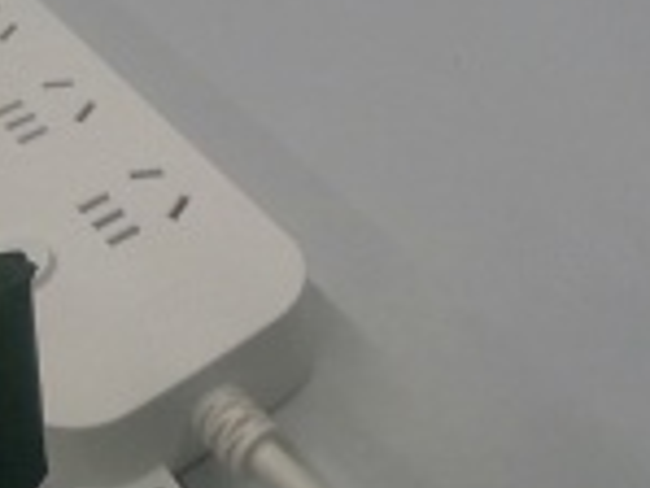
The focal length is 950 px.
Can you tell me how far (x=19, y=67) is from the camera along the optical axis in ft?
0.804

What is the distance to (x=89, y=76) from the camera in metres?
0.244

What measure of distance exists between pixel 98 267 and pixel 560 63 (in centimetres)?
17.2

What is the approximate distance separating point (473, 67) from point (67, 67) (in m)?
0.127

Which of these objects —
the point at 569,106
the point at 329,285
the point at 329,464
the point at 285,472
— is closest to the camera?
the point at 285,472

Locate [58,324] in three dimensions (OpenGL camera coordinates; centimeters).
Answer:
(-5.4, -1.6, -19.2)

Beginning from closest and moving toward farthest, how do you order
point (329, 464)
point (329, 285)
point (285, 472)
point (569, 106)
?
point (285, 472)
point (329, 464)
point (329, 285)
point (569, 106)

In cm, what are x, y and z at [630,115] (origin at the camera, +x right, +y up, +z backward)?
(9.2, 3.9, -28.8)

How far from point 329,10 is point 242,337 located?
0.161m

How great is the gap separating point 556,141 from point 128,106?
124mm

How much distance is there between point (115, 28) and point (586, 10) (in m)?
0.158

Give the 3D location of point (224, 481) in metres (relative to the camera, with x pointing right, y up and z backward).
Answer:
(-0.022, -0.052, -0.205)

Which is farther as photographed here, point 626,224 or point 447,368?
point 626,224

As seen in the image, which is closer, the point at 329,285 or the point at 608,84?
the point at 329,285

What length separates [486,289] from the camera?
24.3 cm

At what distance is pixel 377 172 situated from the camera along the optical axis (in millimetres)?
270

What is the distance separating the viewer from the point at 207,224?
21.0cm

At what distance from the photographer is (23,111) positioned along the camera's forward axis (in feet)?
0.768

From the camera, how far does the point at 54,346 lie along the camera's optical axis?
0.617 ft

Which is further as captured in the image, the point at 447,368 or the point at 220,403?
the point at 447,368

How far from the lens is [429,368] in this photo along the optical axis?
8.92 inches

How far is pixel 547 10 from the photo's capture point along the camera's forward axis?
322 millimetres
